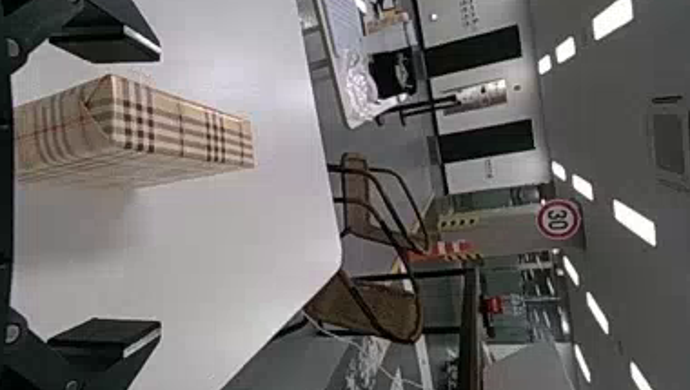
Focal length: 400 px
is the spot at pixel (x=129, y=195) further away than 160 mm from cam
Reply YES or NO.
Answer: YES.
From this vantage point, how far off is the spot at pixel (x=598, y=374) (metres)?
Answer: From where the picture was taken, the spot at pixel (x=598, y=374) is about 7.468 m away.
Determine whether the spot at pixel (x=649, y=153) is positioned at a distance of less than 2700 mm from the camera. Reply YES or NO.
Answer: NO.
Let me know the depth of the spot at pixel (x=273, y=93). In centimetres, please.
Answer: From the viewpoint of this photo, the spot at pixel (x=273, y=93) is 53.6 cm away.
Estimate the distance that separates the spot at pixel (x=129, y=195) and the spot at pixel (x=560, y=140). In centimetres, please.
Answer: The spot at pixel (x=129, y=195) and the spot at pixel (x=560, y=140) sit about 904.5 cm from each other.
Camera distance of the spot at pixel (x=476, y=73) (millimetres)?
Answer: Measured from the camera, the spot at pixel (x=476, y=73) is 9685 mm away.
